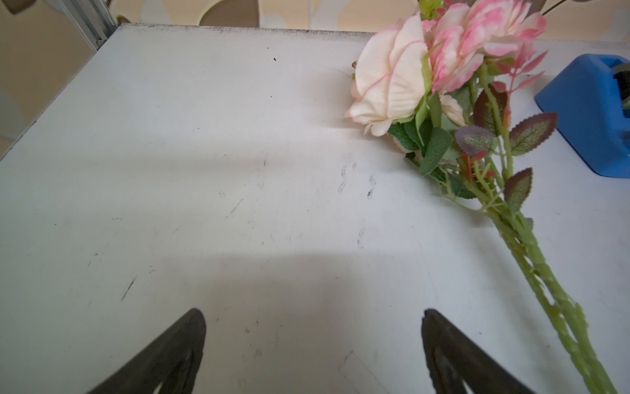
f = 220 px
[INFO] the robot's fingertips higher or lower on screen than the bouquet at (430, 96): lower
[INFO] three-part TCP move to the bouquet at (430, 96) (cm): right by 8.8; up by 7.6; forward by 11.9
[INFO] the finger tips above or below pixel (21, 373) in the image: above
